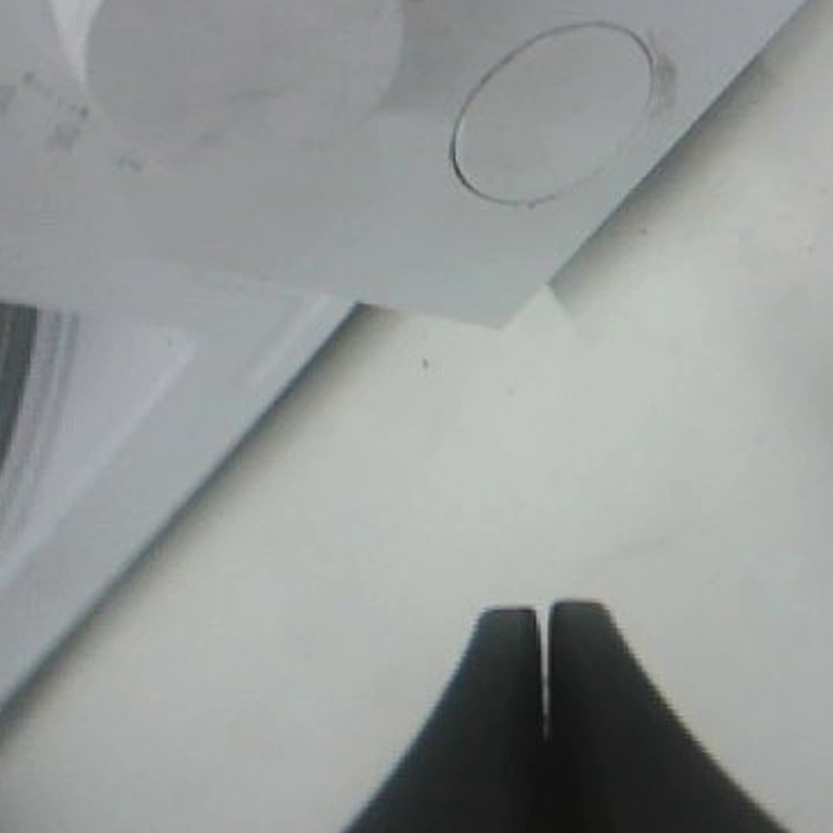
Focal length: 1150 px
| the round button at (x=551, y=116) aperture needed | 3.4 cm |
